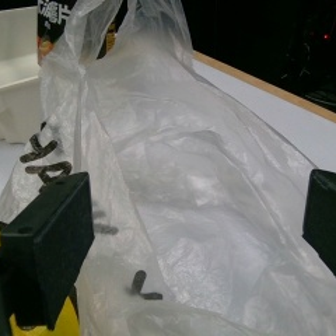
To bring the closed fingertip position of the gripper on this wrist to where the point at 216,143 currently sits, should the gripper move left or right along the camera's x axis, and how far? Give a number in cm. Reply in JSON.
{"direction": "right", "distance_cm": 3.0}

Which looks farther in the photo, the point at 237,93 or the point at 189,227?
the point at 237,93

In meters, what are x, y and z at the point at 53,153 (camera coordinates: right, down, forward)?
(-0.075, -0.010, 0.200)

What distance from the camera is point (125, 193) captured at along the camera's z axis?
0.176 metres

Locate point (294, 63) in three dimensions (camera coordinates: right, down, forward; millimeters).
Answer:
(733, -602, 1737)

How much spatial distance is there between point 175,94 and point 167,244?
134mm

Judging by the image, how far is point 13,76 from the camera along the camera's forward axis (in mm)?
496

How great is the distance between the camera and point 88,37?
0.239 meters

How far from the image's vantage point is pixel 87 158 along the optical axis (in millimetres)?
188

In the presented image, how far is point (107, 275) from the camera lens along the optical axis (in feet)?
0.523

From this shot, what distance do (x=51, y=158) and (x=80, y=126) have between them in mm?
29

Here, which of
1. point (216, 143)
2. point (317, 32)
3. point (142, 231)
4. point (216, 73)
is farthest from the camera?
point (317, 32)

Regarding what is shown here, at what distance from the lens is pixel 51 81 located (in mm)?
236

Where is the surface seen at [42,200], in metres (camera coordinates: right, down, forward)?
(-0.034, 0.009, 0.082)

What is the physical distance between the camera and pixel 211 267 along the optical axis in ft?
0.743

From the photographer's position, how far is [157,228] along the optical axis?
255 mm

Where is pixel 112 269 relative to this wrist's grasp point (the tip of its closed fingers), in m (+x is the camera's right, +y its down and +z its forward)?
(-0.040, 0.045, 0.049)

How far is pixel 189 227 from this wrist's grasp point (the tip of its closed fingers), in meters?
0.149

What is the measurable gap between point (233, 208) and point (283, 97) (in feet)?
0.960

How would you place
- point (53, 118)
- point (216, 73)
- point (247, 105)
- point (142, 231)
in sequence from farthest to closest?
1. point (216, 73)
2. point (247, 105)
3. point (53, 118)
4. point (142, 231)

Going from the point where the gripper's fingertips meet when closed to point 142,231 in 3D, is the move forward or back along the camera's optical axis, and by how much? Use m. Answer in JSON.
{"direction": "forward", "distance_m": 0.055}

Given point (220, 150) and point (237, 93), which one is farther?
point (237, 93)

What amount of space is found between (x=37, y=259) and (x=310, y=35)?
2.030 m

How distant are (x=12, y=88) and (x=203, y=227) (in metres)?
0.229

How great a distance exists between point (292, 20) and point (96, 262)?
1.630 meters

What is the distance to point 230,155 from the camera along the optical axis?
0.246 meters

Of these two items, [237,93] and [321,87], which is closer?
[237,93]
